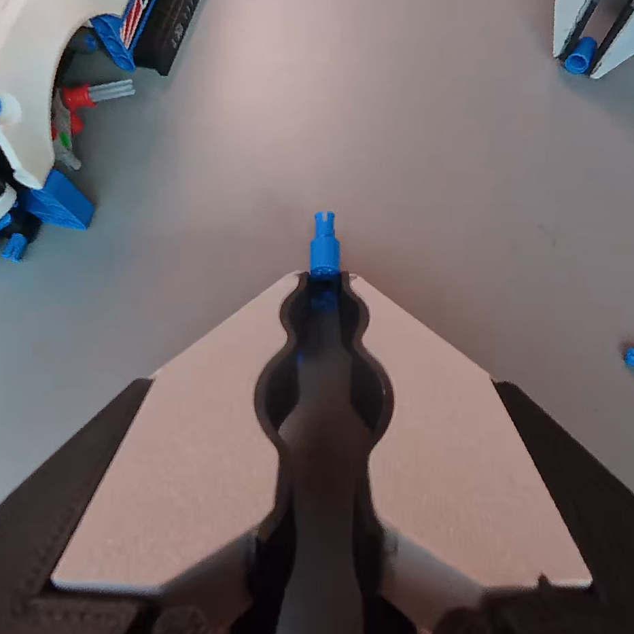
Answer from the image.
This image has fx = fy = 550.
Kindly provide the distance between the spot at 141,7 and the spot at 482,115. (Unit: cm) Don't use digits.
twelve centimetres
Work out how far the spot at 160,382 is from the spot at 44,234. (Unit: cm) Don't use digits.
eleven centimetres
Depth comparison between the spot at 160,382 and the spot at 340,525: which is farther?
the spot at 340,525
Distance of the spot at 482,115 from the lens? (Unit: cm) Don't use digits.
eighteen centimetres
